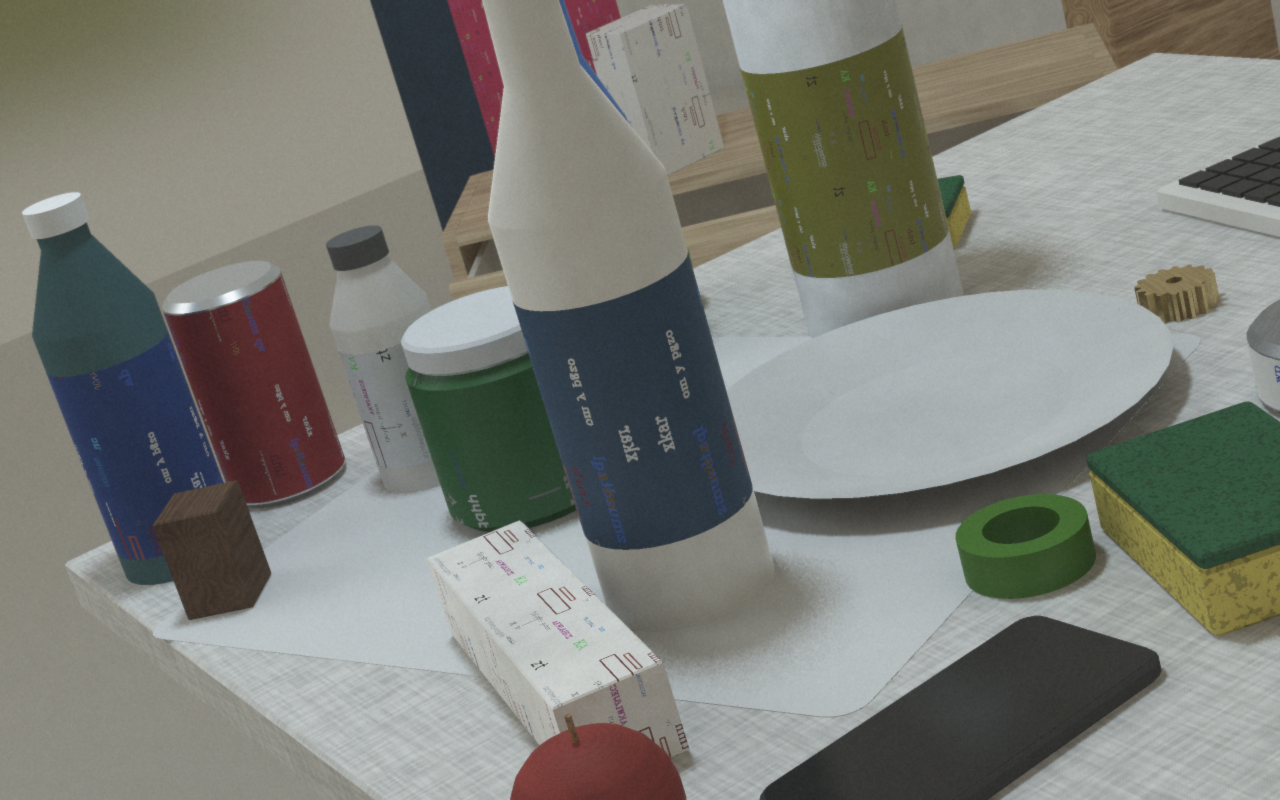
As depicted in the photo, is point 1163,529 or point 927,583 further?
point 927,583

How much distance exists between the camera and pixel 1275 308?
100.6cm

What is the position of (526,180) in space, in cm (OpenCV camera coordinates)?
(-4.5, -8.7, 88.9)

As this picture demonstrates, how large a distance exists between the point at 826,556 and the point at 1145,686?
0.659ft

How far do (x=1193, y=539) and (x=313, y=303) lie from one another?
4302 millimetres

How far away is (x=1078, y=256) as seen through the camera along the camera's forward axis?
48.77 inches

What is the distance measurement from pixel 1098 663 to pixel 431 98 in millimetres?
3447

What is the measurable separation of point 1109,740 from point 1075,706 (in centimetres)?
1.8

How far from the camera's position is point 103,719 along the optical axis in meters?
3.280

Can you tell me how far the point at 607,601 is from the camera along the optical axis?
97.0 cm

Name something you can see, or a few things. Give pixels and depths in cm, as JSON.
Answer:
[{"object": "bottle", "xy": [378, 353], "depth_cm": 114.9}, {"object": "block", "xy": [212, 550], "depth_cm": 108.3}]

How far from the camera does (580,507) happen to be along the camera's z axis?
0.951m

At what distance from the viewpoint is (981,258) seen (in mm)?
1278

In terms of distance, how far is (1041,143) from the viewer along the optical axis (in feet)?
4.761

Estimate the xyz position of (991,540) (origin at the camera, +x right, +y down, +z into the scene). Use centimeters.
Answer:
(14.5, 5.8, 92.4)

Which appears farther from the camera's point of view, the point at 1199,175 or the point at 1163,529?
the point at 1199,175

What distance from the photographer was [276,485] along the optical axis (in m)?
1.205

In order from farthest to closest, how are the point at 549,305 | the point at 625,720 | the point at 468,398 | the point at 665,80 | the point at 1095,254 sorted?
the point at 665,80 > the point at 1095,254 > the point at 468,398 > the point at 549,305 > the point at 625,720
